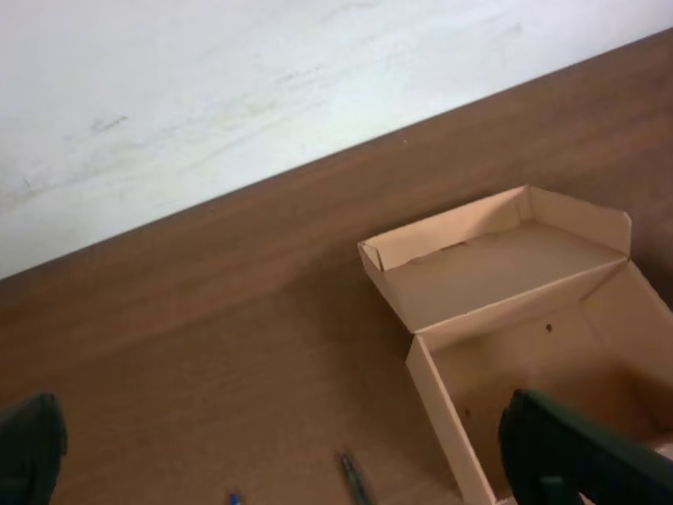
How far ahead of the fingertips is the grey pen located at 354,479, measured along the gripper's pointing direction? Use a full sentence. The approach depth from the fingertips to the grey pen located at 354,479 is about 22.0 centimeters.
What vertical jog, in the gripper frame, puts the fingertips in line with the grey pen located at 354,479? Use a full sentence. The gripper's vertical error to the grey pen located at 354,479, expressed in its own frame, is 30.7 centimeters down.
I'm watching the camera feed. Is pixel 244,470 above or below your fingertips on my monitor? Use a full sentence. In the image, pixel 244,470 is below the fingertips.
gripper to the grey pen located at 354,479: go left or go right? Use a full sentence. In this image, the grey pen located at 354,479 sits on the gripper's right.
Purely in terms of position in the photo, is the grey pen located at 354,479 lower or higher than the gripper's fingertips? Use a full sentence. The grey pen located at 354,479 is lower in the photo.
